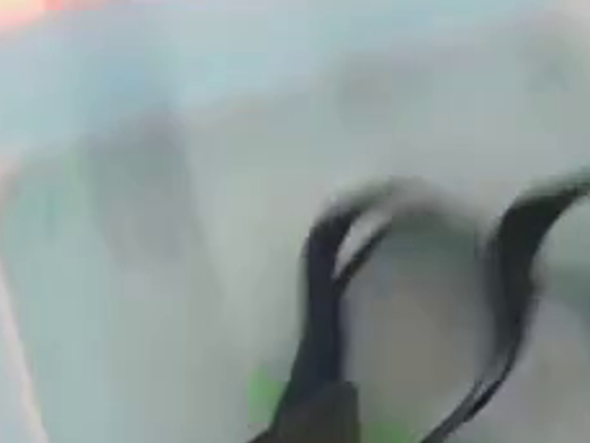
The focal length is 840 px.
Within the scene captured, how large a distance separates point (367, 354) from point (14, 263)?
96mm

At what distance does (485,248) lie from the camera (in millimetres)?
210

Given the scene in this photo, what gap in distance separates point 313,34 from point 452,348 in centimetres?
8.9

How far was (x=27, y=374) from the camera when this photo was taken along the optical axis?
226 millimetres

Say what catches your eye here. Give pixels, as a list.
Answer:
- black rubber band (516,263)

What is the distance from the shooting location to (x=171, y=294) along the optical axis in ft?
0.727

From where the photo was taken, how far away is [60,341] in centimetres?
22.5

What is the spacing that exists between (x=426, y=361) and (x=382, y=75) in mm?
75

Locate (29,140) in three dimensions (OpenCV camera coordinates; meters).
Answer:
(-0.069, -0.021, 0.231)

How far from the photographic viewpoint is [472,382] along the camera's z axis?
8.17 inches

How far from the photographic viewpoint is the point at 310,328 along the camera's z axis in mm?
215

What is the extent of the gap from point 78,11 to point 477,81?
107mm

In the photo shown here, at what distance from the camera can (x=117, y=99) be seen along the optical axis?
22.8cm

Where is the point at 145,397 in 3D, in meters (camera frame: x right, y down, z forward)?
(-0.038, 0.046, 0.220)

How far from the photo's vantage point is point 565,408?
0.203m

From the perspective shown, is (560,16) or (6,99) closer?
(560,16)

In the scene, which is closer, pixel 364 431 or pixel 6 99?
pixel 364 431
